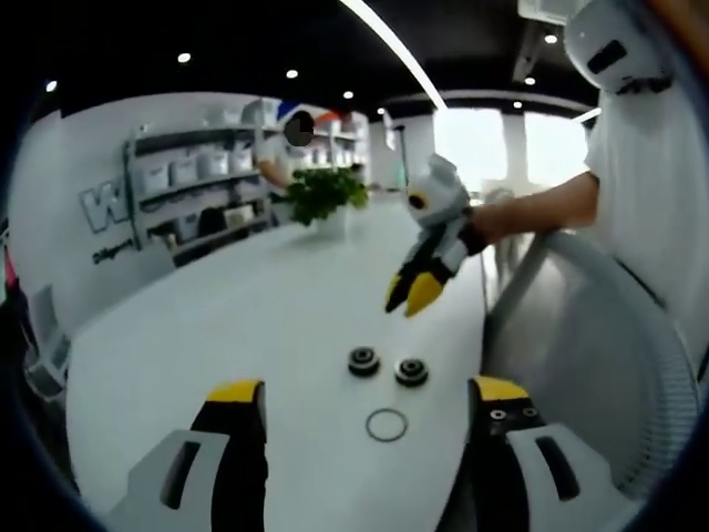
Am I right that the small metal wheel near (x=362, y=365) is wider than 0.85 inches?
Yes
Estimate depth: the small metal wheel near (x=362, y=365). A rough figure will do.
Roughly 29 centimeters.
